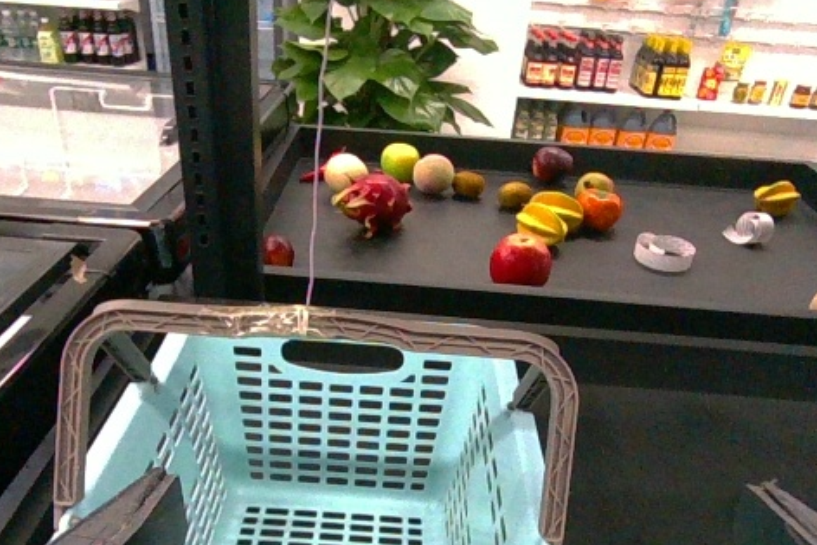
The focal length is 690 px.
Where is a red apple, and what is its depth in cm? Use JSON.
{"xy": [521, 256], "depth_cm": 108.3}
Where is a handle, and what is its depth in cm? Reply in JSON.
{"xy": [134, 315], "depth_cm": 37.8}
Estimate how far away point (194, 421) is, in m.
0.589
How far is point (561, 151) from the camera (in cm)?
151.9
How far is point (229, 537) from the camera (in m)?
0.642
